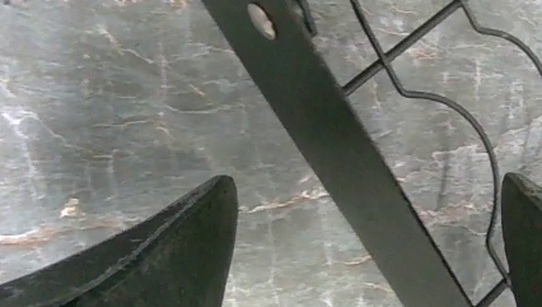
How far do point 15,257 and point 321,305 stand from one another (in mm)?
90

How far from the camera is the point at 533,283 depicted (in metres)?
0.112

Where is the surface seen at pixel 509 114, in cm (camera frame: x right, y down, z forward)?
(9.3, -1.5, 20.2)

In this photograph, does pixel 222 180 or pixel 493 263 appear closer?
pixel 222 180

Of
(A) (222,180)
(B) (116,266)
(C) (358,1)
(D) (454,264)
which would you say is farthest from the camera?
(D) (454,264)

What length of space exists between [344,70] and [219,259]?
7.6 cm

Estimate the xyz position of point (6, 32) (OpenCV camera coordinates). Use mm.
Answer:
(-65, -31, 150)

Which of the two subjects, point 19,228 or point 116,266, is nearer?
point 116,266

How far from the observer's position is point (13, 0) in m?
0.149

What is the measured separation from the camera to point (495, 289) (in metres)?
0.209

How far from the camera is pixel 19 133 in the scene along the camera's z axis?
15.3cm

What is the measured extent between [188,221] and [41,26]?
0.072 meters

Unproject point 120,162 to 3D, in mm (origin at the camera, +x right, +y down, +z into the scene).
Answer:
(-40, 2, 161)

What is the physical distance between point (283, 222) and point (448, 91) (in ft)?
0.248

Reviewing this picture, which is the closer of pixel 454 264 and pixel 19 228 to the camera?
pixel 19 228

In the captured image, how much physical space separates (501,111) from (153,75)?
0.127m

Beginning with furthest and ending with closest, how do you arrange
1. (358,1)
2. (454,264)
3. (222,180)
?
1. (454,264)
2. (358,1)
3. (222,180)

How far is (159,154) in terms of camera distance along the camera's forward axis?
0.165 m

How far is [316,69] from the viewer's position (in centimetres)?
10.3

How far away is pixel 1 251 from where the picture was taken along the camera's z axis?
15.6 cm

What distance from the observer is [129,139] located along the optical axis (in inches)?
6.36

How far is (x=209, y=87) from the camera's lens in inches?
6.54

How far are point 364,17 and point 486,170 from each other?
0.077 metres
